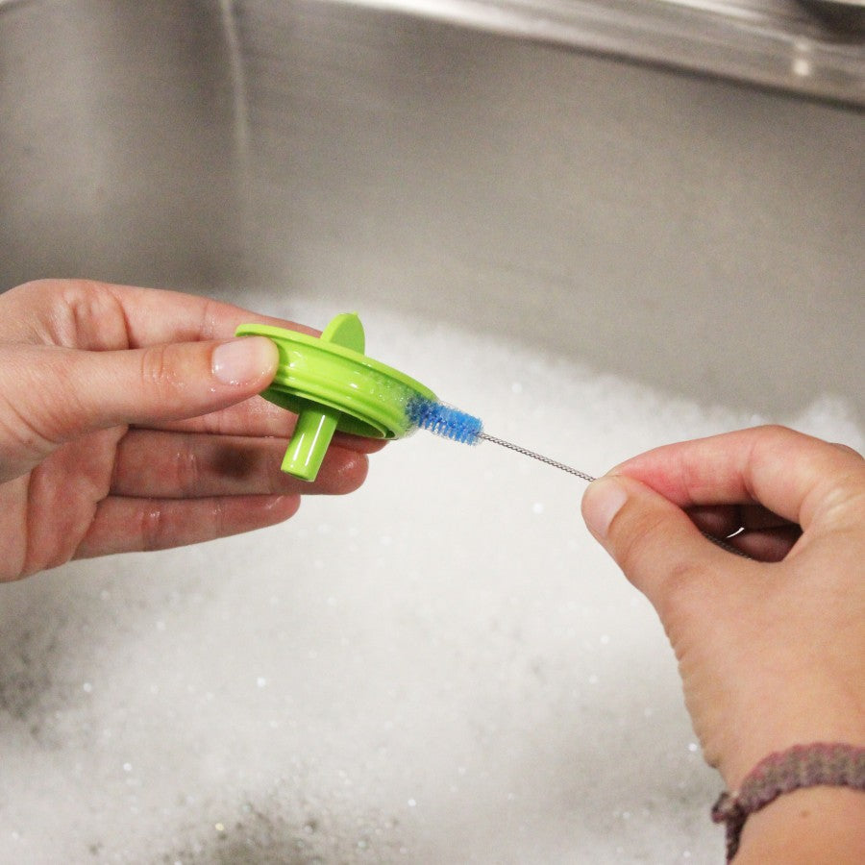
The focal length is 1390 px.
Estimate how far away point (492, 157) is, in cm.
42.9
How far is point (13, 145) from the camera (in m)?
0.42
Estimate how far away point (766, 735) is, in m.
0.26
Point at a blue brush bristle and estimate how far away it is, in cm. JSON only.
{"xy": [444, 421], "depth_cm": 32.0}
